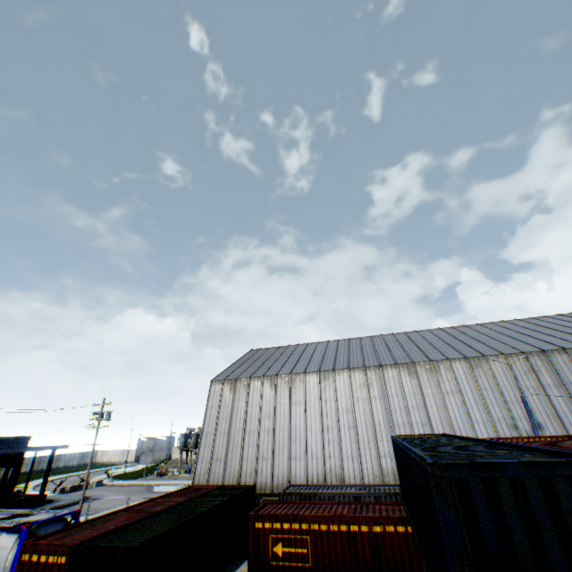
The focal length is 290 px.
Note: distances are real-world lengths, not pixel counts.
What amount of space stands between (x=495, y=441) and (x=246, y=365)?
28703 mm

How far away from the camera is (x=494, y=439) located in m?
8.64

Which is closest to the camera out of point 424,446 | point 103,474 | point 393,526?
point 424,446

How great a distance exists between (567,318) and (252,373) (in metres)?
35.4

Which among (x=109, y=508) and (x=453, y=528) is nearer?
(x=453, y=528)

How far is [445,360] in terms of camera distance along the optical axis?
2531 centimetres

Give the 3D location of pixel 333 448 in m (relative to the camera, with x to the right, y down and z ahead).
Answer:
(3.93, 13.34, 23.52)

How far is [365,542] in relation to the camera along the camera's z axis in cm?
1226

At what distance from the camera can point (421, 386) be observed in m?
24.6

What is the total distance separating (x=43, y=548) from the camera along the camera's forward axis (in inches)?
440

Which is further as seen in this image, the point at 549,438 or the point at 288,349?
the point at 288,349

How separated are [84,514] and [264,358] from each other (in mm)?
23162

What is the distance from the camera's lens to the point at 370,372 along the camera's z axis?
26484 millimetres

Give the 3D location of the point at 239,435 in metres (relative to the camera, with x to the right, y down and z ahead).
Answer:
(-4.30, 13.72, 26.20)

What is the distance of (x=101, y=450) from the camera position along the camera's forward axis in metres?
78.6

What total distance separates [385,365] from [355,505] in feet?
44.9

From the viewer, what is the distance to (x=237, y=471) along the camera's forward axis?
2444 centimetres

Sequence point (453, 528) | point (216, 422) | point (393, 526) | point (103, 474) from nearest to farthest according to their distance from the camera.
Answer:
point (453, 528), point (393, 526), point (216, 422), point (103, 474)

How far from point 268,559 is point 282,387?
49.8 feet

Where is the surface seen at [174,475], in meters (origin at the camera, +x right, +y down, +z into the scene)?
(-19.21, 32.79, 49.38)

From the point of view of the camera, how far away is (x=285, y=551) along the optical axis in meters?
12.9

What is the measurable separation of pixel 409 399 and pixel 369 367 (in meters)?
4.15
